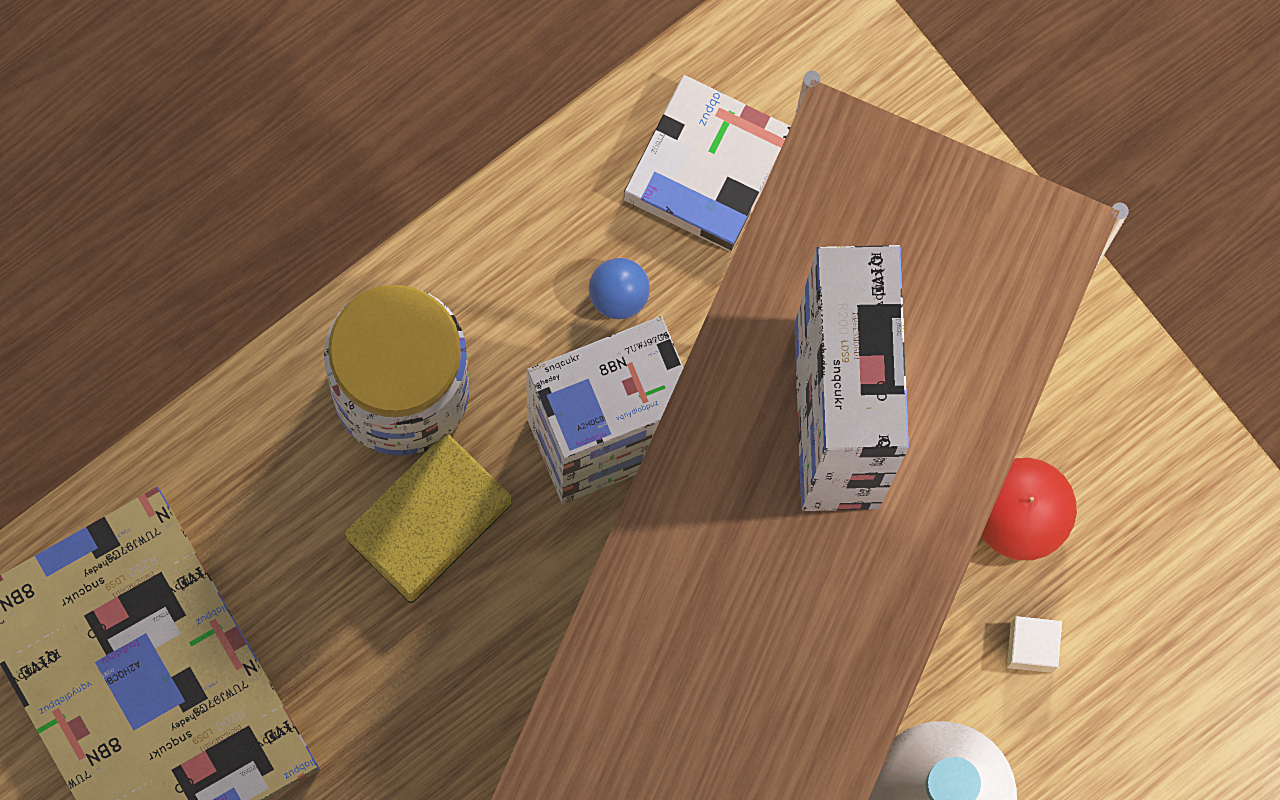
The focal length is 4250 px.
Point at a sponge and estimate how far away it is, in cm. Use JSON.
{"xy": [428, 518], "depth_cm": 270.7}
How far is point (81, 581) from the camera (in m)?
2.703
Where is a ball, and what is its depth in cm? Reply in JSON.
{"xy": [619, 288], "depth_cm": 272.7}
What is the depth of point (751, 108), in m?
2.765
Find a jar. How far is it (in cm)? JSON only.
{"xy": [397, 369], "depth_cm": 261.8}
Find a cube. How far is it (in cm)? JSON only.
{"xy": [1034, 644], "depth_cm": 270.0}
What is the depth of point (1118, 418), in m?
2.760
